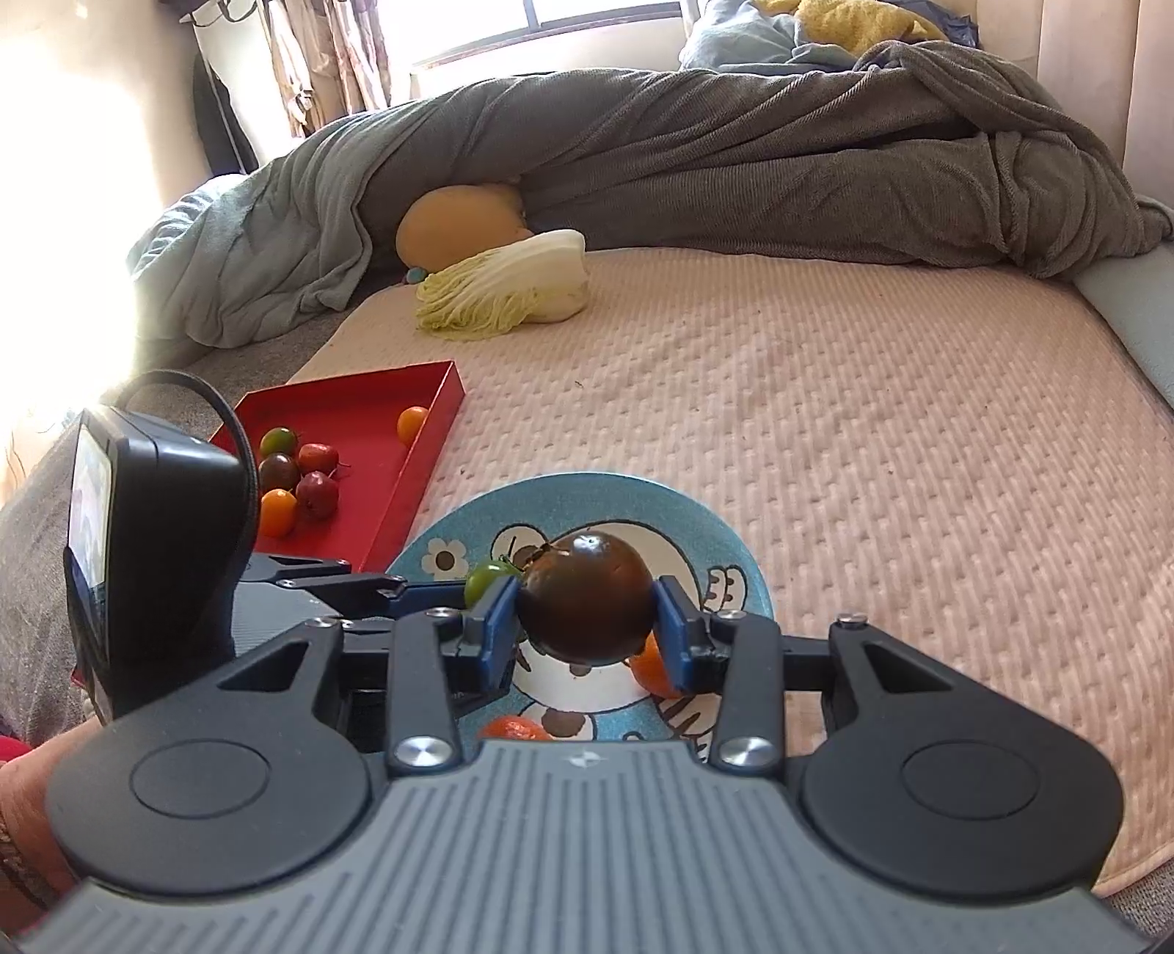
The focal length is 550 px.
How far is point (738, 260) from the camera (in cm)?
54.4
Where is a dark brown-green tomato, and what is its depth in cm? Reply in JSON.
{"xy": [585, 604], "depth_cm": 12.8}
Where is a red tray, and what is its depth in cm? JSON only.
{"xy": [352, 412], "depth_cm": 46.5}
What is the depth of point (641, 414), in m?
0.387
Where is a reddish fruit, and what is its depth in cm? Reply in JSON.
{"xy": [315, 492], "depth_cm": 35.5}
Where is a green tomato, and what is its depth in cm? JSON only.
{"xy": [279, 442], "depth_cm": 41.9}
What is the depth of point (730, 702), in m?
0.069
